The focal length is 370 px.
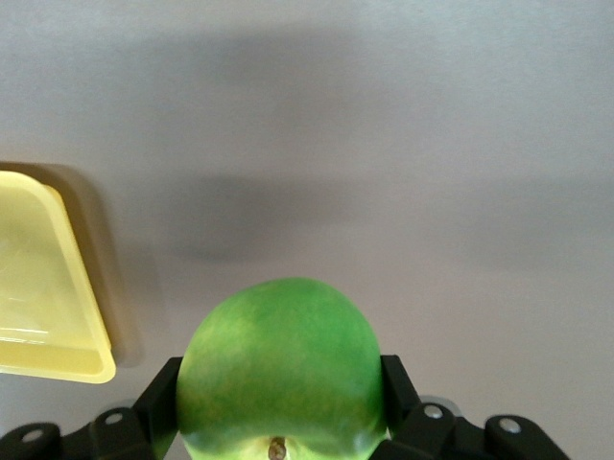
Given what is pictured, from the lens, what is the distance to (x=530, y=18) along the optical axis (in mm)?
236

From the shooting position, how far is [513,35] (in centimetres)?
24.2

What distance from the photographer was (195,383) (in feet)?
0.401

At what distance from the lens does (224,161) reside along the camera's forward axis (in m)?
0.315

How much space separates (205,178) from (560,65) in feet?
0.914

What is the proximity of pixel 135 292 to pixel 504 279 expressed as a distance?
1.220 ft

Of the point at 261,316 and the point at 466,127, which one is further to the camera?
the point at 466,127

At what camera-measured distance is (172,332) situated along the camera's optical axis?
1.393 feet

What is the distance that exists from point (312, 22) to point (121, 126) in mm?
180

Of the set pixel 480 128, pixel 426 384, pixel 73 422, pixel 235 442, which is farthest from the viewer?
pixel 73 422

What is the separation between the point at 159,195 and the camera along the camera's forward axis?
13.36 inches

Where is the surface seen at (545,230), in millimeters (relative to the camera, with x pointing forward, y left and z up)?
(304, -195, 1)

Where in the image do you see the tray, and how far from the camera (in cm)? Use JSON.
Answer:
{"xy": [43, 287], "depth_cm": 41.2}

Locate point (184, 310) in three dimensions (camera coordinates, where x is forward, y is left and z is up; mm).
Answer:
(405, 136, -86)

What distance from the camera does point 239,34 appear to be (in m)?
0.266

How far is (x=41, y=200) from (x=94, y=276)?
0.105 meters

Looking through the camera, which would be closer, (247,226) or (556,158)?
(556,158)

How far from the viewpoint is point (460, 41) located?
0.248 metres
